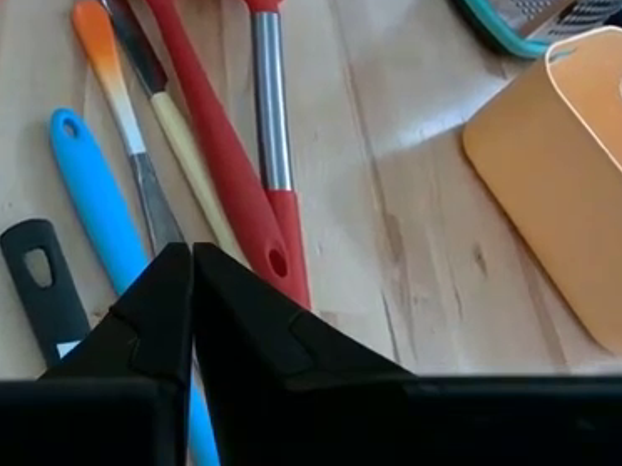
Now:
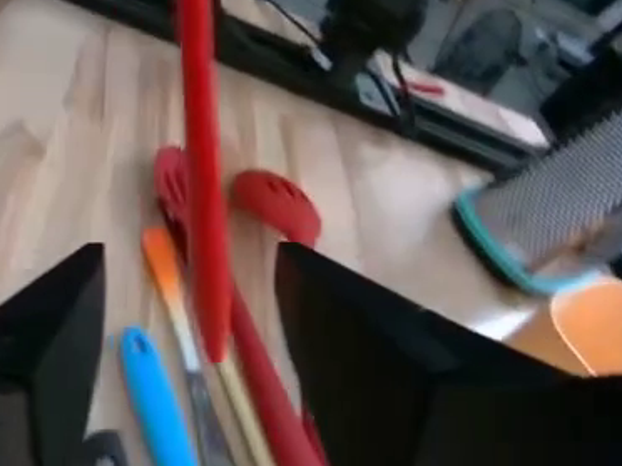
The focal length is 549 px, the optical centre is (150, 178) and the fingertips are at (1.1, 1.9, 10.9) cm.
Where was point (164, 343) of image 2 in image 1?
[103, 128]
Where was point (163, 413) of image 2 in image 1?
[100, 198]
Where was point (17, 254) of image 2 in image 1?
out of view
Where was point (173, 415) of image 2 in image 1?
[113, 198]
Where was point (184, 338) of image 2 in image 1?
[127, 121]
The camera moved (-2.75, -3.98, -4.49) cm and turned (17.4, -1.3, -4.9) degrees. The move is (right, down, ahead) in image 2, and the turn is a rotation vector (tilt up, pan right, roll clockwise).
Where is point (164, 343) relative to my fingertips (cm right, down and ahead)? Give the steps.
Match in image 1: (103, 128)
Lens distortion: small
With the camera's turn undone = (103, 128) rotated by (-17.4, 1.3, 4.9) degrees = (112, 293)
Shift in x = 112 − 164 = -52 px
Pixels from centre = 112 − 150 = -38 px
Depth = (focal length × move right − pixels from centre × move ahead) ÷ shift = (549 × (-2.75) − (-38) × (-4.49)) ÷ (-52) = (-1509.75 − 170.62) ÷ (-52) = -1680.37 ÷ (-52) = 32.3 cm
Right of the camera = (x − centre x) × depth ÷ focal length = (164 − 150) × 32.3 ÷ 549 = 0.8 cm
Down from the camera = (y − centre y) × depth ÷ focal length = (343 − 178) × 32.3 ÷ 549 = 9.7 cm
From the fingertips = (right, down, depth) − fingertips = (0.8, 9.7, 32.3) − (1.1, 1.9, 10.9) = (-0.3, 7.8, 21.4) cm
Between the fingers? no
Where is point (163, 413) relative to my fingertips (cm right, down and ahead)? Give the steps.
Match in image 1: (100, 198)
Lens distortion: small
With the camera's turn undone = (100, 198) rotated by (-17.4, 1.3, 4.9) degrees = (101, 368)
Shift in x = 101 − 163 = -62 px
Pixels from centre = 101 − 150 = -49 px
Depth = (focal length × move right − pixels from centre × move ahead) ÷ shift = (549 × (-2.75) − (-49) × (-4.49)) ÷ (-62) = (-1509.75 − 220.01) ÷ (-62) = -1729.76 ÷ (-62) = 27.9 cm
Right of the camera = (x − centre x) × depth ÷ focal length = (163 − 150) × 27.9 ÷ 549 = 0.7 cm
Down from the camera = (y − centre y) × depth ÷ focal length = (413 − 178) × 27.9 ÷ 549 = 11.9 cm
From the fingertips = (right, down, depth) − fingertips = (0.7, 11.9, 27.9) − (1.1, 1.9, 10.9) = (-0.4, 10.0, 17.0) cm
Between the fingers? no
